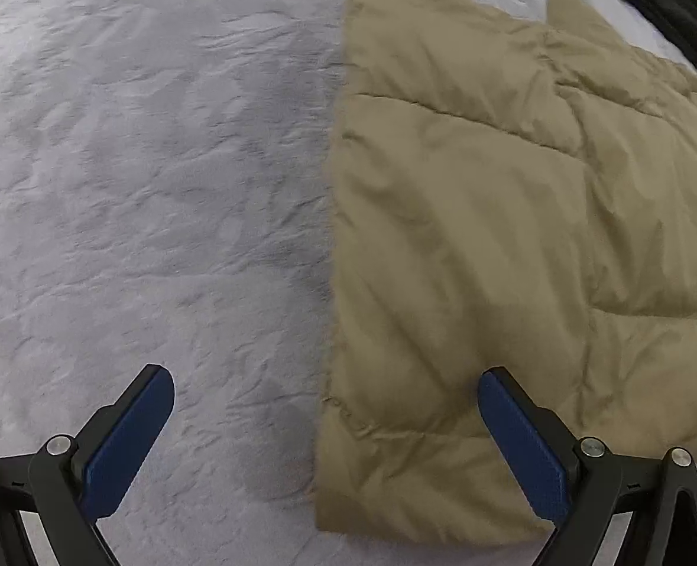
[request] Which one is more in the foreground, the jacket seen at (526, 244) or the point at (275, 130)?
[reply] The jacket seen at (526, 244)
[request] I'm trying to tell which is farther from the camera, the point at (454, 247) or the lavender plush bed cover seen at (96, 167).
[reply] The lavender plush bed cover seen at (96, 167)
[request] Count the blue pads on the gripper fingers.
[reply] two
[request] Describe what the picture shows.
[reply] A tan quilted, padded fabric item lies on a wrinkled greyish-lavender plush surface, with a gripper's dark fingers and blue pads at the bottom of the view.
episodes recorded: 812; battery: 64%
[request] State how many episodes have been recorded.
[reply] 812 episodes
